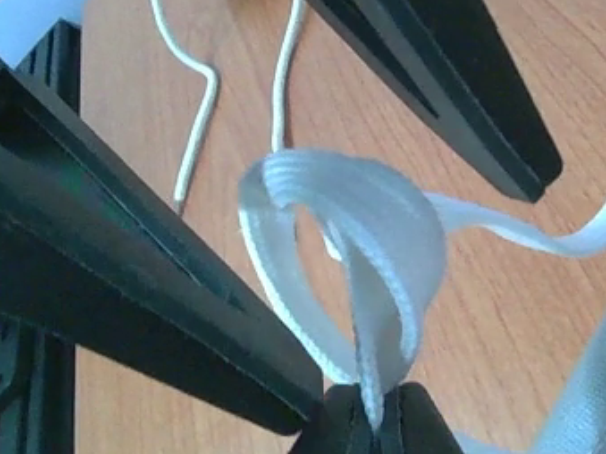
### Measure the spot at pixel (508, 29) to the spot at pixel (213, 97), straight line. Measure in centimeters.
About 18.6 centimeters

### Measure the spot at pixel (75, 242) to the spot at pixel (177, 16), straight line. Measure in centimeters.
About 44.6 centimeters

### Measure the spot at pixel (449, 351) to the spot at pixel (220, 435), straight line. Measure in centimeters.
About 10.7 centimeters

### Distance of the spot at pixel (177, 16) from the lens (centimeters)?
About 48.3 centimeters

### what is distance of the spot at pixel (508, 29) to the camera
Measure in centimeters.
About 26.2 centimeters

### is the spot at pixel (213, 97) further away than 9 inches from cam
Yep

